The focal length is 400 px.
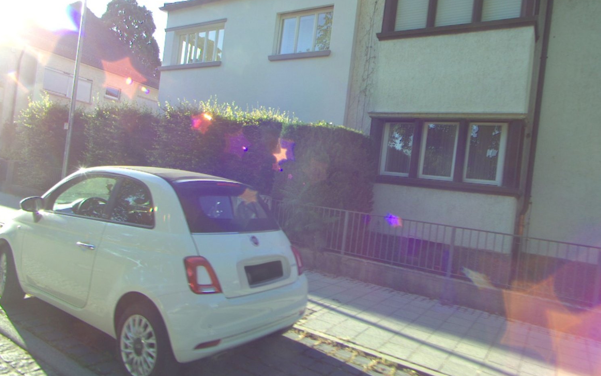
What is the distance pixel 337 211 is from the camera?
23.1 feet

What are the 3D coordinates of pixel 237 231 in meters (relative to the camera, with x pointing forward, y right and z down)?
(3.21, -0.51, 0.34)

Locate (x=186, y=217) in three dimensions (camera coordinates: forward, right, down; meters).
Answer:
(3.00, -0.85, 0.21)

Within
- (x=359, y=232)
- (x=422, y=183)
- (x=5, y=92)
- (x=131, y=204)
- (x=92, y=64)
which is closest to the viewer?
(x=131, y=204)

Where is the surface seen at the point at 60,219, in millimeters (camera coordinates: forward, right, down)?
(3681, -2167, 280)

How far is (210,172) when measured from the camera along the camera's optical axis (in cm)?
942

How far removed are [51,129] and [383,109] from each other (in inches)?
410

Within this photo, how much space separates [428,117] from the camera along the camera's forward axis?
8210 mm

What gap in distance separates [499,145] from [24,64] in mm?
24658

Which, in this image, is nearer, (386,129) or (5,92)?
(386,129)

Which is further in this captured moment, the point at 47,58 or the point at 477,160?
the point at 47,58

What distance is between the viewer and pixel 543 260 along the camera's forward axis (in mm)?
7587

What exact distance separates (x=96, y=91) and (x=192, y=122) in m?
19.6

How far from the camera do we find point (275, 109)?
11.4m

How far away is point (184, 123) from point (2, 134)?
17.9 metres

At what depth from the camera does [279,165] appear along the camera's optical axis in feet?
25.9

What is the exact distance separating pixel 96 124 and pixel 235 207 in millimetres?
9753

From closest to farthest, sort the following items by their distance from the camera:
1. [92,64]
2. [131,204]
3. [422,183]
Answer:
[131,204]
[422,183]
[92,64]

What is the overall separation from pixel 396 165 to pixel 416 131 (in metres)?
1.34

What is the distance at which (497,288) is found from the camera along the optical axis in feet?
20.0

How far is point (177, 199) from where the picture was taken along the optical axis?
10.1 feet

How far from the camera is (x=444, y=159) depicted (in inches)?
351

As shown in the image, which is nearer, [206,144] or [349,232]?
[349,232]
